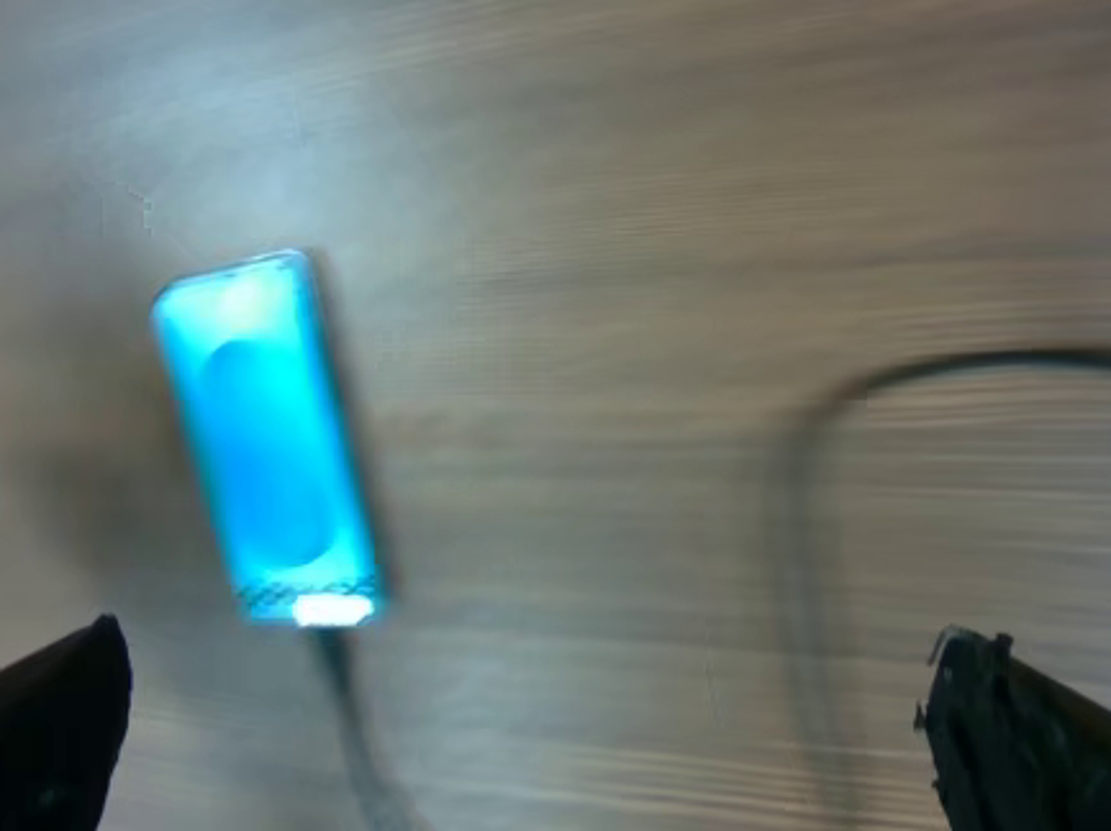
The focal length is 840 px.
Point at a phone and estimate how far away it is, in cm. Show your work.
Position in the image: (234, 316)
Edge pixels: (226, 268), (305, 624)
Apparent size = sqrt((305 - 226)^2 + (624 - 268)^2) = 365 px
Actual size: about 14.7 cm
Distance from the camera = focal length * actual size / apparent size = 840 * 14.7 / 365 = 33.8 cm
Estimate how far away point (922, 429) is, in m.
0.263
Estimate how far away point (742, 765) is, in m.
0.308
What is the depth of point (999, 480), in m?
0.260
